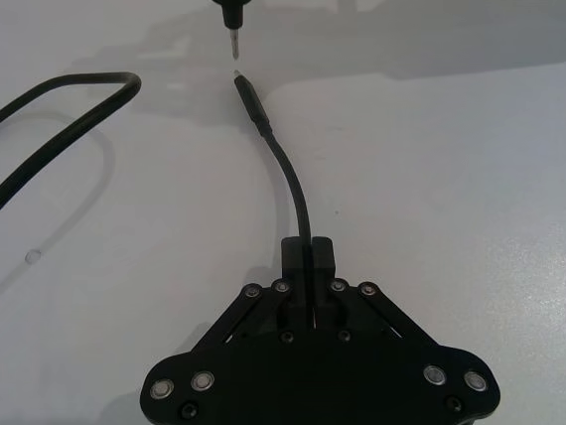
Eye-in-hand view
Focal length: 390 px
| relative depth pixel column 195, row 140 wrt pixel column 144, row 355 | 50 mm |
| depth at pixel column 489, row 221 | 210 mm |
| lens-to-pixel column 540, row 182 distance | 218 mm |
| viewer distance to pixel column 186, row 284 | 201 mm |
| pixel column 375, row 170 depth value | 223 mm |
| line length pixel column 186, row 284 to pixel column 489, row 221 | 166 mm |
